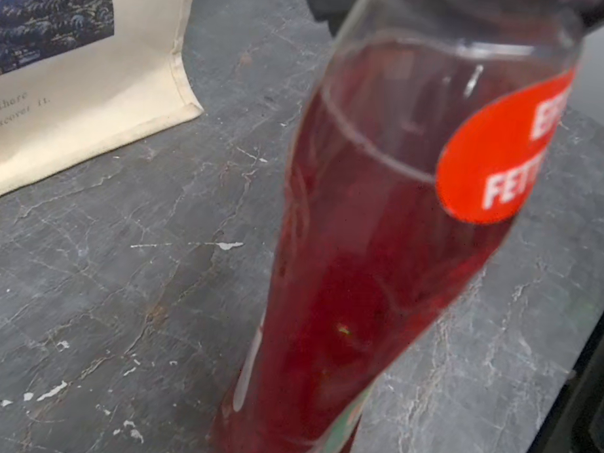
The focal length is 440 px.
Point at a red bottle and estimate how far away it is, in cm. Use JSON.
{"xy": [437, 101], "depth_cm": 6.3}
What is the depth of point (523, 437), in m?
0.229
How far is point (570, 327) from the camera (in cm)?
27.8
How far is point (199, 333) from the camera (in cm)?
23.3
